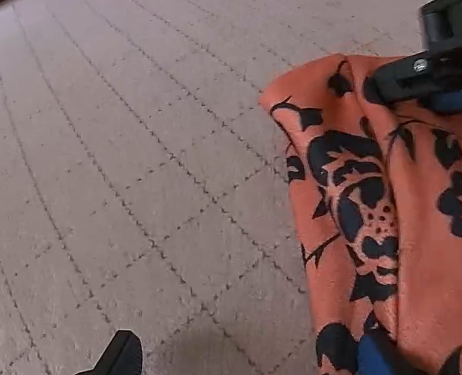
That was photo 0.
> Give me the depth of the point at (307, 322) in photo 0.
0.131m
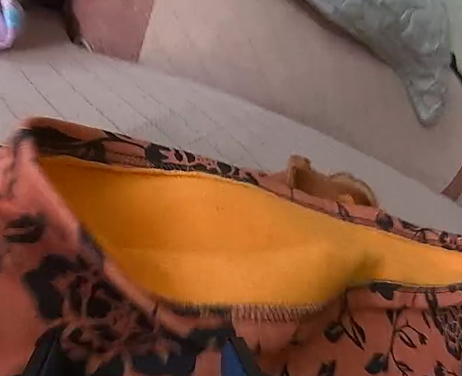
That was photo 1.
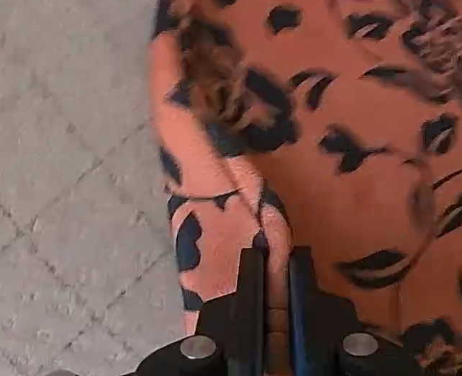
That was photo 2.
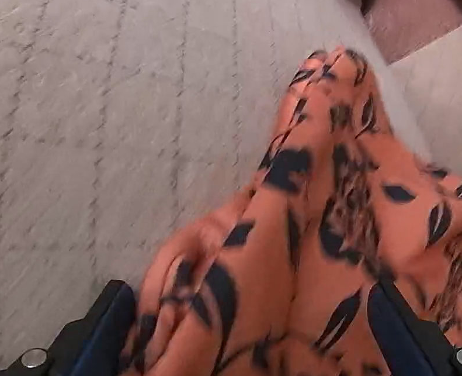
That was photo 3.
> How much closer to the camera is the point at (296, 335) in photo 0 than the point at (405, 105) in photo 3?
0.334m
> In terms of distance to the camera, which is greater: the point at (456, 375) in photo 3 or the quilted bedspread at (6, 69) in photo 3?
the quilted bedspread at (6, 69) in photo 3
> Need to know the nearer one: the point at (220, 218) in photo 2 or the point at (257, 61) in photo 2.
the point at (220, 218) in photo 2
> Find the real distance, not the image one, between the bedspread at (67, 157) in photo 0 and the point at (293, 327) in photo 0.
0.150m
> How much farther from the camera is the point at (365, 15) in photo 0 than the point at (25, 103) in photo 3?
0.162m
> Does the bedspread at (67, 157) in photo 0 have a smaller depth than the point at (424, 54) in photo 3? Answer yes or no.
yes
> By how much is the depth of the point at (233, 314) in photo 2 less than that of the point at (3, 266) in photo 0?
0.063m
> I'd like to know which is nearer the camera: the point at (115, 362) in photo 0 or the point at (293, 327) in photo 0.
the point at (115, 362) in photo 0
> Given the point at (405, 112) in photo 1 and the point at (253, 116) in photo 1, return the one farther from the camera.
the point at (405, 112) in photo 1
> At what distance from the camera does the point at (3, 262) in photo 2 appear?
0.136m
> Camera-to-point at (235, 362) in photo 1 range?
0.101m
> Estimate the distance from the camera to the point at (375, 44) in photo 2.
0.204m
